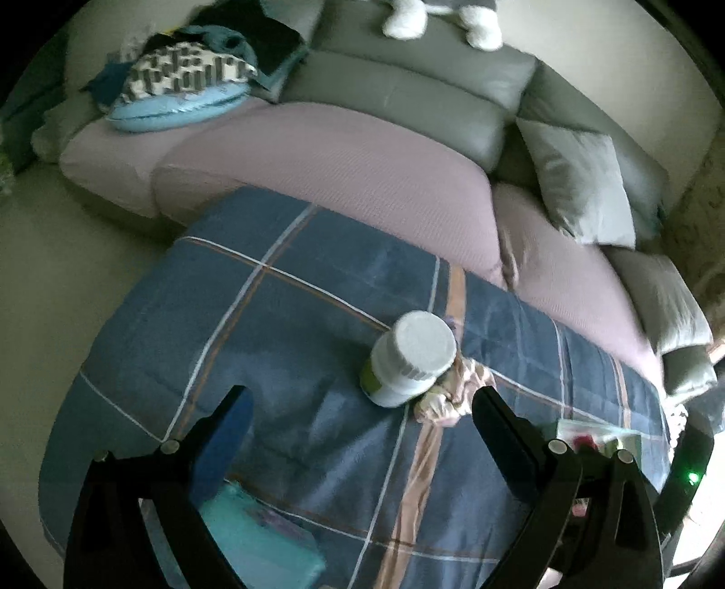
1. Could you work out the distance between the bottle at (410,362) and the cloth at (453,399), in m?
0.088 m
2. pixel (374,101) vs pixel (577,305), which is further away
pixel (374,101)
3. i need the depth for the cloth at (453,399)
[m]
0.239 m
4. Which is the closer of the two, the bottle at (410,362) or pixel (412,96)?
the bottle at (410,362)
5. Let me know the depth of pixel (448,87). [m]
0.642 m
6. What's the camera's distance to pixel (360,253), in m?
0.355 m
